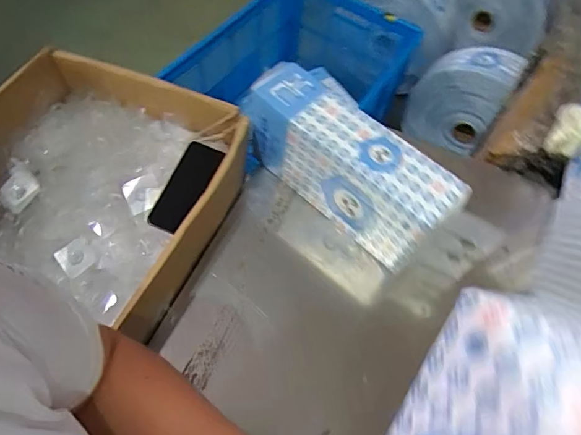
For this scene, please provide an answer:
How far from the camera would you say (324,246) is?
0.716 meters

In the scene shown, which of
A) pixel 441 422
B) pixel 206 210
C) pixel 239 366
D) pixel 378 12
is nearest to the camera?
pixel 441 422

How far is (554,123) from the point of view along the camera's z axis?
2.605ft

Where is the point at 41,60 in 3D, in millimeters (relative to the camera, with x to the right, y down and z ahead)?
(-410, -259, 701)

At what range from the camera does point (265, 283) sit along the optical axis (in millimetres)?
673

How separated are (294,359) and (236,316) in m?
0.102

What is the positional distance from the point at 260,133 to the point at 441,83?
3.720 ft

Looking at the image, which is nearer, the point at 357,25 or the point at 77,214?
the point at 77,214

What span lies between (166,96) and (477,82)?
116.3 cm

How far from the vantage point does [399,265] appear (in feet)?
2.219

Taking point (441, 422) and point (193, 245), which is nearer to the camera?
point (441, 422)

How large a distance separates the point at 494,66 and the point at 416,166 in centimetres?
115.6

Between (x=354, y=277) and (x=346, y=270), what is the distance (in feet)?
0.058

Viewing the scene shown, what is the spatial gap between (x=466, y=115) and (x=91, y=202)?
4.455ft

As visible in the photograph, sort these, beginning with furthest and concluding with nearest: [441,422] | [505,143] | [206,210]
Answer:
[505,143] > [206,210] > [441,422]

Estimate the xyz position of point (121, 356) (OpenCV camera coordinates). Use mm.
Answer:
(-148, 121, 376)

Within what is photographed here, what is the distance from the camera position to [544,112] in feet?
2.844

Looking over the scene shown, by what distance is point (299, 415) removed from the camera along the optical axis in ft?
1.944

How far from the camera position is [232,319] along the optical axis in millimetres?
631

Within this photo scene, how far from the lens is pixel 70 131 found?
731 mm

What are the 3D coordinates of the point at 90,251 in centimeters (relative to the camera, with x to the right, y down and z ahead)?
(-32.2, 5.4, 68.9)

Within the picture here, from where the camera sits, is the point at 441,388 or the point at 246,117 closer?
the point at 441,388

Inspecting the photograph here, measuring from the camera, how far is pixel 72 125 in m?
0.734
